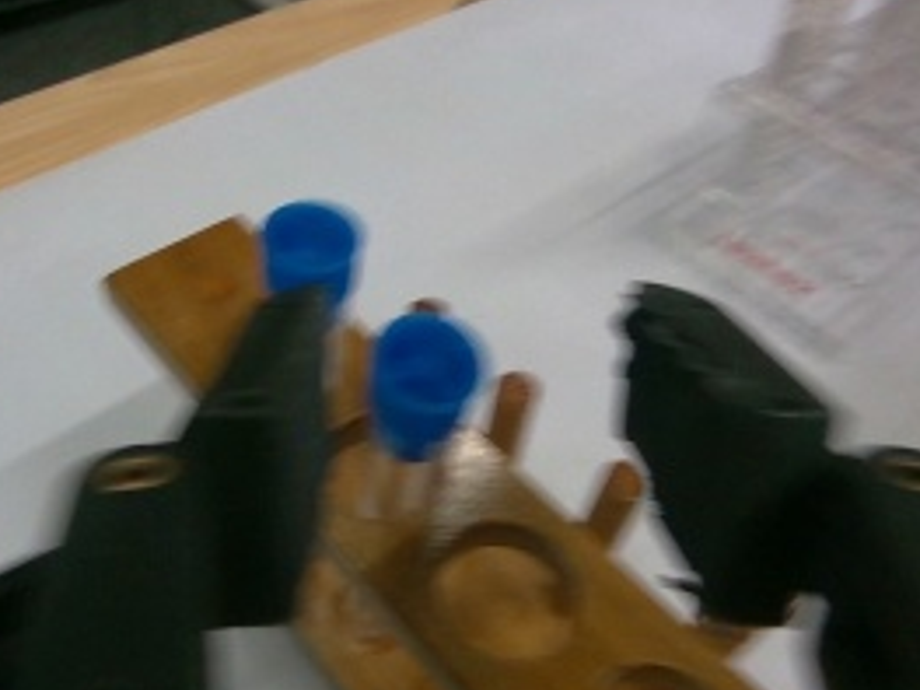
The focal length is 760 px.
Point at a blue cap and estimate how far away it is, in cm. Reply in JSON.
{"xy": [428, 362], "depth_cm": 10.7}
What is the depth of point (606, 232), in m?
0.31
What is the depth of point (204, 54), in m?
0.43
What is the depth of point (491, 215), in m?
0.32
